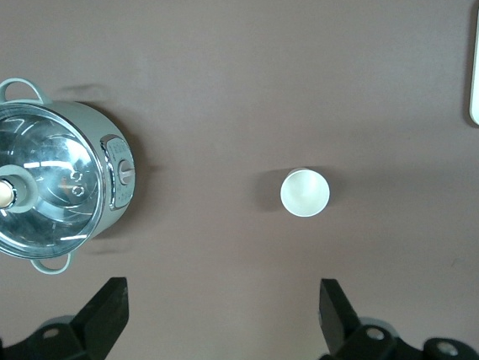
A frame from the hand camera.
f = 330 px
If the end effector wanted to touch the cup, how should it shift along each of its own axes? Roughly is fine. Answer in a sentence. Go 0.11 m to the right, 0.00 m up and 0.38 m forward.
